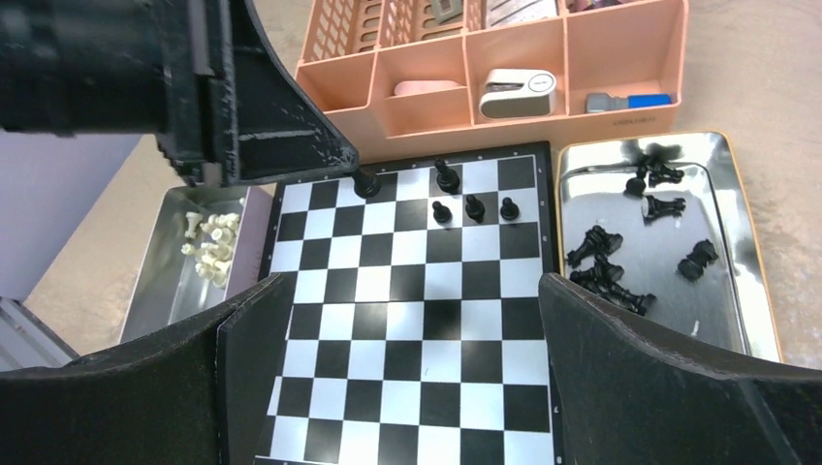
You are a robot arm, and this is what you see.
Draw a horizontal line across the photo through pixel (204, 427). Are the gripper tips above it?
yes
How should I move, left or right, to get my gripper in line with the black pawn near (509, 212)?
right
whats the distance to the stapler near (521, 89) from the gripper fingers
approximately 26.3 centimetres
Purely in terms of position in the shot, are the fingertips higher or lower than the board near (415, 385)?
higher
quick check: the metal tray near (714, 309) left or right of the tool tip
right
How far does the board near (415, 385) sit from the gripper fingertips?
approximately 20.1 centimetres
